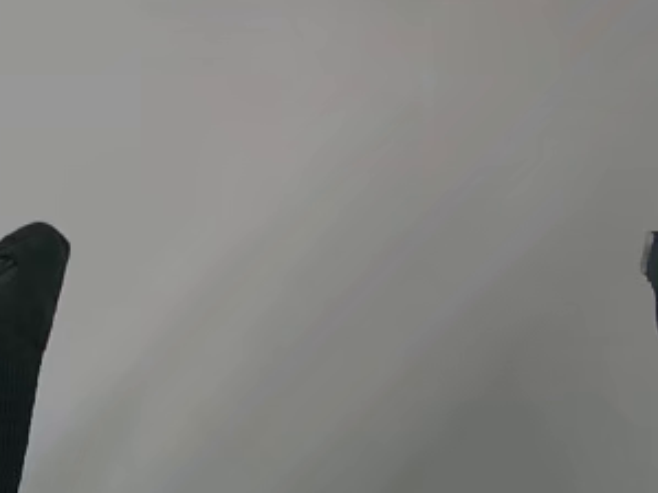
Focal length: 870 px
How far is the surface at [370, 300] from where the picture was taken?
21.4 cm
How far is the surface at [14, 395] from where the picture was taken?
8.4 cm
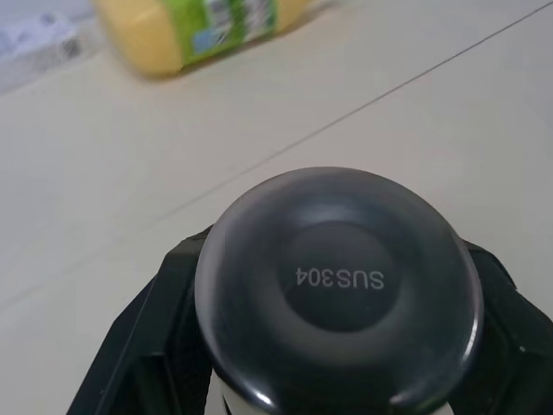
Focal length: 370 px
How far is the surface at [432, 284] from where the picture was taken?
6.1 cm
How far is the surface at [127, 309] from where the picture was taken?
6.3 cm
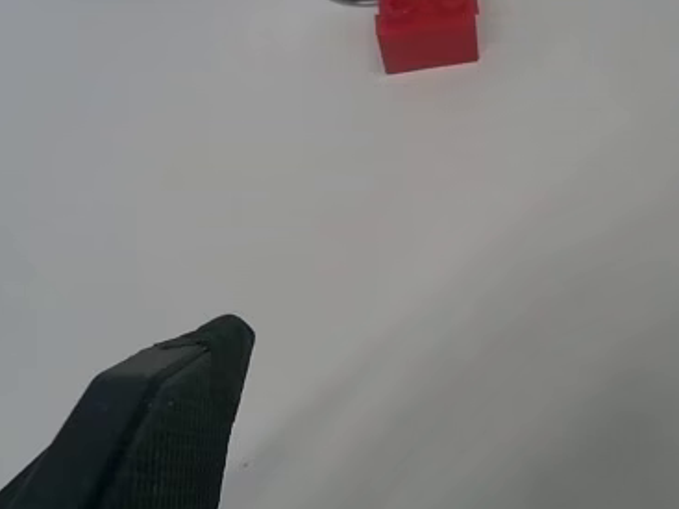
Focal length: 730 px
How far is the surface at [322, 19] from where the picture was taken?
26.9 cm
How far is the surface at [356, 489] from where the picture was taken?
18.4 cm
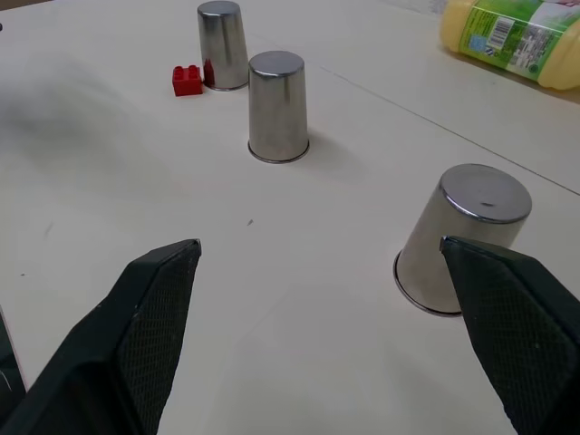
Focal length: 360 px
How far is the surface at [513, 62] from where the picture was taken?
41.0 cm
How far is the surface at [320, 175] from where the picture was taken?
30.8 cm
